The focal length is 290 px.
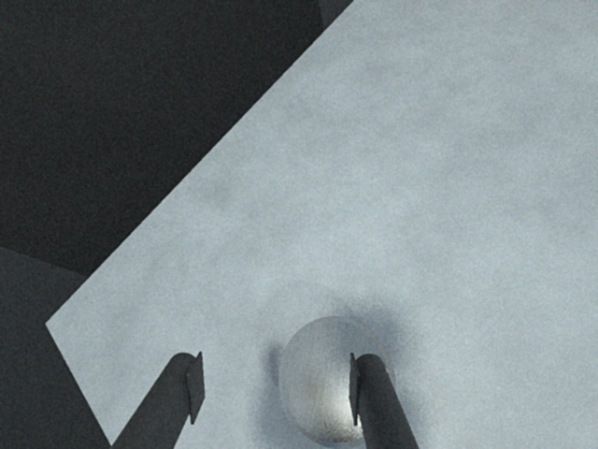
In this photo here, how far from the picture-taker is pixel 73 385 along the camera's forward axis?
3.999 feet

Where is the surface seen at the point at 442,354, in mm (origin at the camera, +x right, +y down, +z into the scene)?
(111, 101, 228)

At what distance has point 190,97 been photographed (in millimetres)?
568

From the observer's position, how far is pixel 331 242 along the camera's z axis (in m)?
0.296

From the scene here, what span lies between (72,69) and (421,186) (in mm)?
497

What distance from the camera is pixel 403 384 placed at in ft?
0.741

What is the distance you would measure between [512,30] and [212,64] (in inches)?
19.06

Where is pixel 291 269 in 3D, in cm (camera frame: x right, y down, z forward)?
(-0.7, 4.5, 29.4)

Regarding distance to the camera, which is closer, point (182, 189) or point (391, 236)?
point (391, 236)

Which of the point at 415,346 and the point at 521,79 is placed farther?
the point at 521,79

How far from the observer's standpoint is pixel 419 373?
227 millimetres

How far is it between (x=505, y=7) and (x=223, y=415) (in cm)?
57.3

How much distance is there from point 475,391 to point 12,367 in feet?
6.241

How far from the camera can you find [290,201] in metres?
0.333

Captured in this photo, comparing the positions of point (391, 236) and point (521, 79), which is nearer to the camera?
point (391, 236)

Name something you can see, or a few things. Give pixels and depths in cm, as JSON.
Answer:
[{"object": "can", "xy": [326, 379], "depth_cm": 21.0}]

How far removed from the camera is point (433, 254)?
264 millimetres

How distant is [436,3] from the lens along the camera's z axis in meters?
0.425
